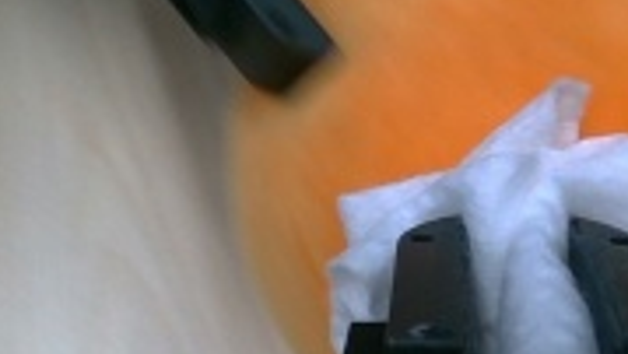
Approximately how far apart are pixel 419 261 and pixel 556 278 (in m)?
0.016

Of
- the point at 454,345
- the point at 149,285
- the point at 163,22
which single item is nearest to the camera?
the point at 454,345

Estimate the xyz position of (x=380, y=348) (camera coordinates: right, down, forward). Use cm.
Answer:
(0.7, 1.8, 7.9)

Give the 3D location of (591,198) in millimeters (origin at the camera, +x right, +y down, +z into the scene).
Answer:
(35, 3, 93)

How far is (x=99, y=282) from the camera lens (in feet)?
0.660

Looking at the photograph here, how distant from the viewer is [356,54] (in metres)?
0.118

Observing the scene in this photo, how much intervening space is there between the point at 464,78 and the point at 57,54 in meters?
0.177

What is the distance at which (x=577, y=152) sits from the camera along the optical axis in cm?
9.5

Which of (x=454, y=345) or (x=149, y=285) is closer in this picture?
(x=454, y=345)

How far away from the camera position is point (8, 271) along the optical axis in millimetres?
204

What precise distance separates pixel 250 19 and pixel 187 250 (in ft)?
0.314

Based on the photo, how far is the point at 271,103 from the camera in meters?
0.130

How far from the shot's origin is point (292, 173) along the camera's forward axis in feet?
0.382

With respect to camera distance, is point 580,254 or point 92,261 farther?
point 92,261

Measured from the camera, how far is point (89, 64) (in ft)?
0.815

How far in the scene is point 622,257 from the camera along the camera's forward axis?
8.1cm

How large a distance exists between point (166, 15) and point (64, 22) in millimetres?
31

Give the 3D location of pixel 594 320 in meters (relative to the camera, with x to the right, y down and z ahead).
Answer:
(0.030, 0.015, 0.077)

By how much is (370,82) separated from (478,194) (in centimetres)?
2.7

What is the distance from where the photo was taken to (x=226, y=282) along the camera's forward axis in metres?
0.200

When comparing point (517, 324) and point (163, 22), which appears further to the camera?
point (163, 22)

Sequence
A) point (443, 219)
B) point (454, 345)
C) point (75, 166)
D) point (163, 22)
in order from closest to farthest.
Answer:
point (454, 345) < point (443, 219) < point (75, 166) < point (163, 22)
